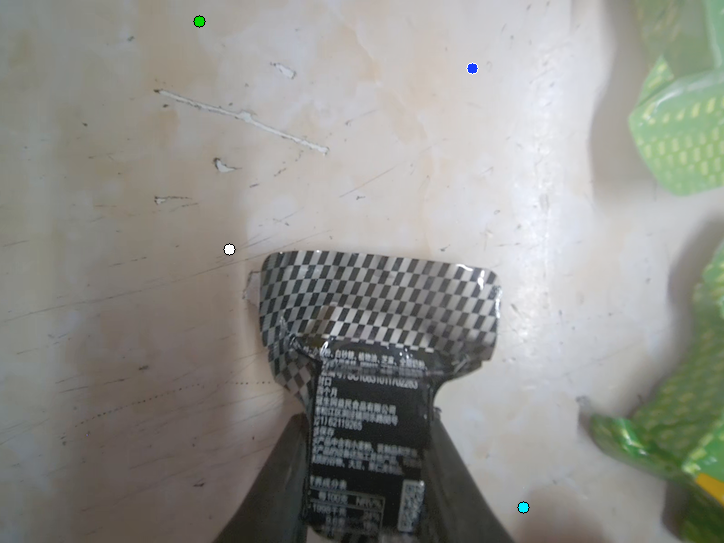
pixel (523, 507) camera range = 102 millimeters
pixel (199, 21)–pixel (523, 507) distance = 179 millimeters
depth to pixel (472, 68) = 92 millimeters
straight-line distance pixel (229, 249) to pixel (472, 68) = 93 millimeters
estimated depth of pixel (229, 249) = 98 millimeters
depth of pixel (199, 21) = 93 millimeters
